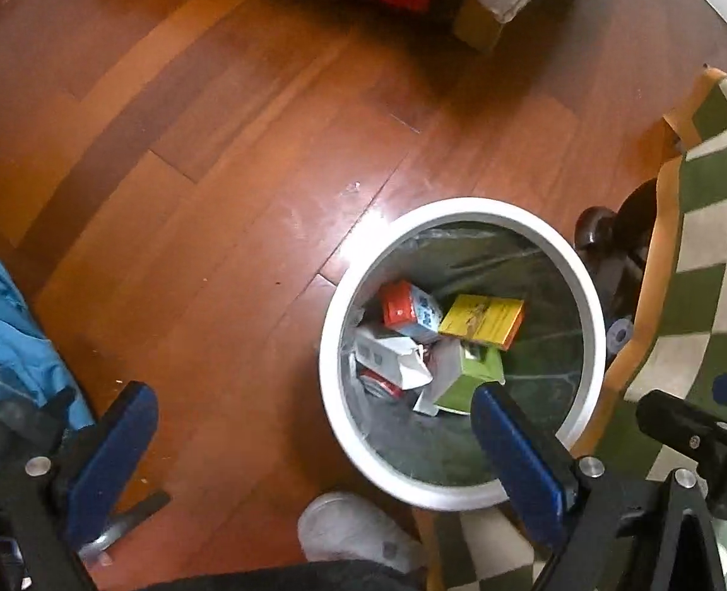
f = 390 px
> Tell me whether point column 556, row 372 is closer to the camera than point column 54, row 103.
Yes.
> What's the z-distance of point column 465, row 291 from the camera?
432 mm.
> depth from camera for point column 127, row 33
575 mm.
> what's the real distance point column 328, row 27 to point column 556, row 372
700 mm.
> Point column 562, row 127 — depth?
643 mm.
